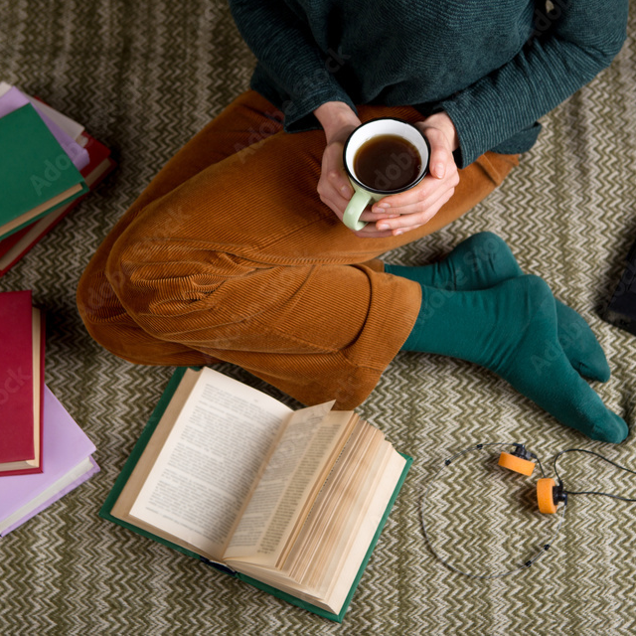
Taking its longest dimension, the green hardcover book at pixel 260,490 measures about 30 cm.
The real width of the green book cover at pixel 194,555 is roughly 32 cm.
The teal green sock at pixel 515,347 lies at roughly 101 cm from the camera.
